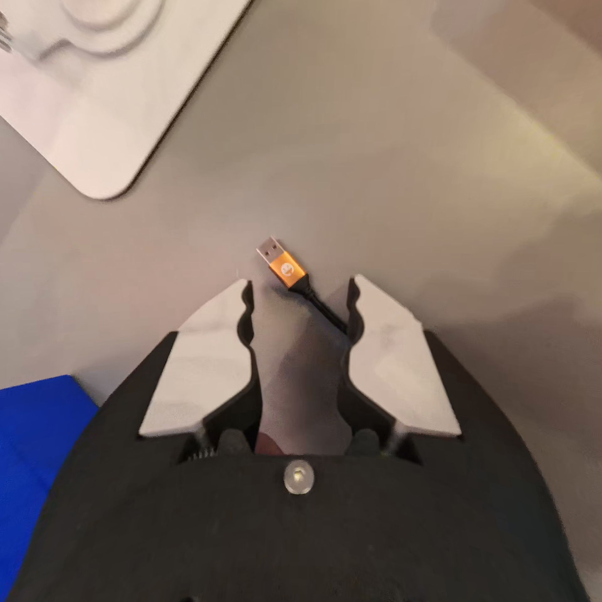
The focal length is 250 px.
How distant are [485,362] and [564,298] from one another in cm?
4.8

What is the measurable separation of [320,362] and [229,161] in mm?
134

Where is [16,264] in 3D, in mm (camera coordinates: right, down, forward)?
(-216, -28, 192)

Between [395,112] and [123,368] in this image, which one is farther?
[123,368]

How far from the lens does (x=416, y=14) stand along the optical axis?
130 millimetres

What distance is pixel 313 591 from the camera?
37 mm

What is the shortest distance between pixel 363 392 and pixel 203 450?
0.144 feet

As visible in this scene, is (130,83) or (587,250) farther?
(130,83)

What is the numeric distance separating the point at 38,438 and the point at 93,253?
0.382 feet

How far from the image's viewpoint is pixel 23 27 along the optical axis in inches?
6.54

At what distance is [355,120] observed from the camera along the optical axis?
13.9 centimetres

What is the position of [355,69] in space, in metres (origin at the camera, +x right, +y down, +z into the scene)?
(0.030, -0.126, 0.137)

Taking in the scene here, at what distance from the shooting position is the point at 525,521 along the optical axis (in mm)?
47

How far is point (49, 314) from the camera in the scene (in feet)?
0.62

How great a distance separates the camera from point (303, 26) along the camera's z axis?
0.14m

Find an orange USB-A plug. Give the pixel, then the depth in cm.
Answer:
[282,265], 14.5 cm

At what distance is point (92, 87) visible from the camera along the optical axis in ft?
0.54

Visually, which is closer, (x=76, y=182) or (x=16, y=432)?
(x=16, y=432)
